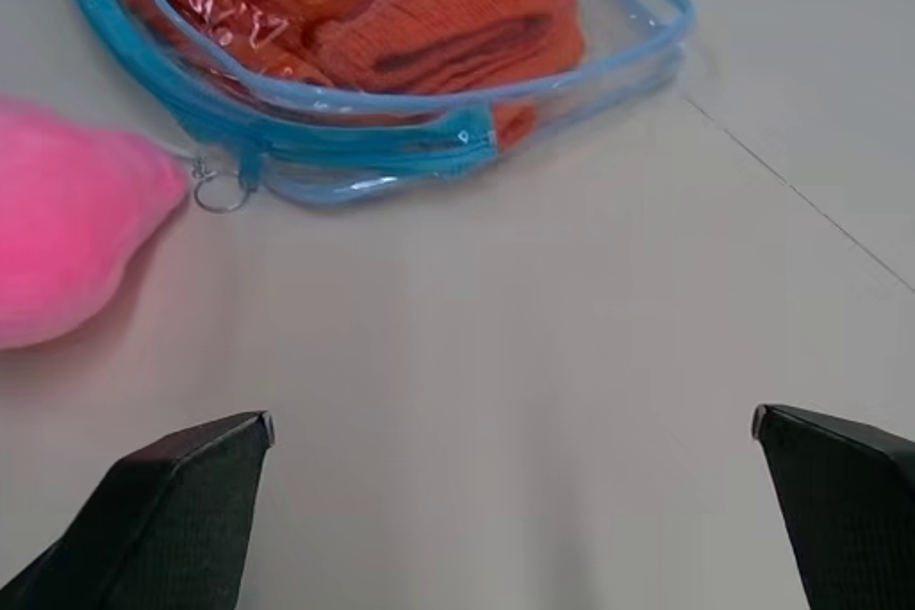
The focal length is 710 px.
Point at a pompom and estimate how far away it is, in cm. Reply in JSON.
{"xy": [27, 213], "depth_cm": 16.2}
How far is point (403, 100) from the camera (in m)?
0.219
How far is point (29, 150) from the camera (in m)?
0.169
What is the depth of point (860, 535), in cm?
7.7
